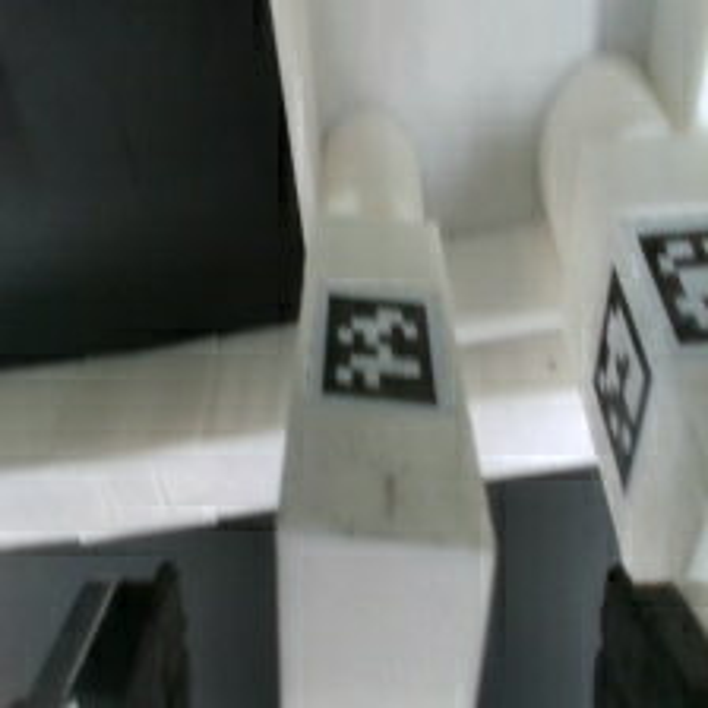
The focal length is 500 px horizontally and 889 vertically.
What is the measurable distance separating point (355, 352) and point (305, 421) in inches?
0.58

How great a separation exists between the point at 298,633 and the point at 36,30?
0.129m

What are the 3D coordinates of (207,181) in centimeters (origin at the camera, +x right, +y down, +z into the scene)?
(-4.8, -3.0, 15.8)

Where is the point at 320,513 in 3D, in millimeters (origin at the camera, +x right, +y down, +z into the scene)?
(-5, 13, 71)

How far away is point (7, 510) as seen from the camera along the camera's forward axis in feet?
0.547

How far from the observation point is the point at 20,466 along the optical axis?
162 millimetres

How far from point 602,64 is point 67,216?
0.543ft

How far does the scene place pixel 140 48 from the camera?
5.63 inches

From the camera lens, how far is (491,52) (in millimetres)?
141

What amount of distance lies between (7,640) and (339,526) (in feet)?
0.853

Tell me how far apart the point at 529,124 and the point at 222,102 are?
91 mm

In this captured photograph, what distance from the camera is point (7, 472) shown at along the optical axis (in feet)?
0.531

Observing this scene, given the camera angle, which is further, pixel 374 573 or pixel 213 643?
pixel 213 643

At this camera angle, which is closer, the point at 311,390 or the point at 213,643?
the point at 311,390

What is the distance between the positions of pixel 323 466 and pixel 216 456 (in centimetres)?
9.3

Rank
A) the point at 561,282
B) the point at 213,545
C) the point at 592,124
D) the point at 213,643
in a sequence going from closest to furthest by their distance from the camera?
the point at 592,124 < the point at 561,282 < the point at 213,545 < the point at 213,643

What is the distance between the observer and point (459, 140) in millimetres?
150

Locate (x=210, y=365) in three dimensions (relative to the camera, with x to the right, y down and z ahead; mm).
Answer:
(-52, 3, 174)

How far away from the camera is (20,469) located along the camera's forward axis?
0.162m

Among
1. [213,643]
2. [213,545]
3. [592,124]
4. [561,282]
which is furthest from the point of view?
[213,643]

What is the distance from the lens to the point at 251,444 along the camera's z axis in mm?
158

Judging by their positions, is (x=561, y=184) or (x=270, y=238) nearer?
(x=561, y=184)

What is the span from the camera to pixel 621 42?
0.140 meters
